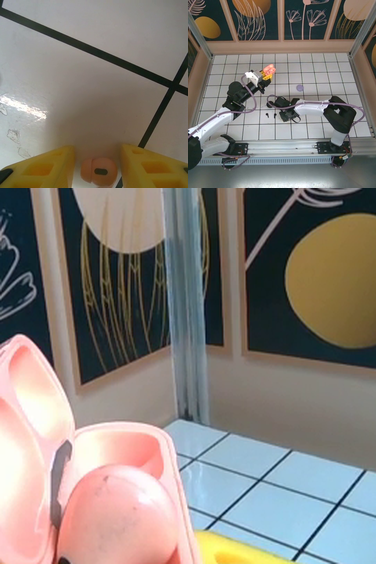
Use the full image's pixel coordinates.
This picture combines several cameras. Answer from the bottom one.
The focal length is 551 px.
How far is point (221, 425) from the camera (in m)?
0.938
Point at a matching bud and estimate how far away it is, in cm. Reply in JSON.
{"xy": [119, 528], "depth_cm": 6.9}
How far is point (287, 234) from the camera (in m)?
0.763
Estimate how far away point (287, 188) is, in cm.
74.3
